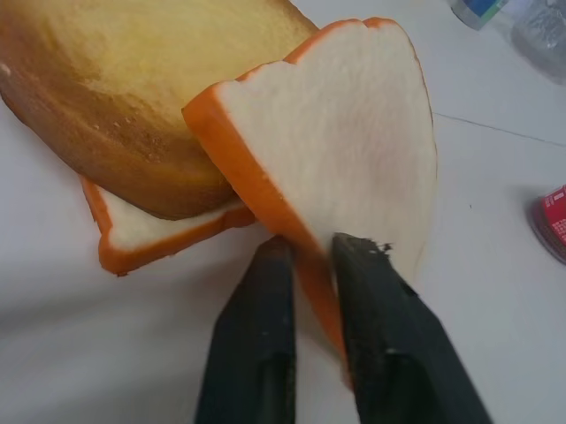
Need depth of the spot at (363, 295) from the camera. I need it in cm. approx. 7.2 centimetres
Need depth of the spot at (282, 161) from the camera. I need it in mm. approx. 92 millimetres
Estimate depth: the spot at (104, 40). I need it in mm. approx. 113 millimetres
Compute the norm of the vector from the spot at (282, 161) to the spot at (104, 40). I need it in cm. approx. 7.6 centimetres
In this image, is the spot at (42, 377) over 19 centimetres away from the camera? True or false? false
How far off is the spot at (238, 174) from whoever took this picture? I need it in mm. approx. 90 millimetres
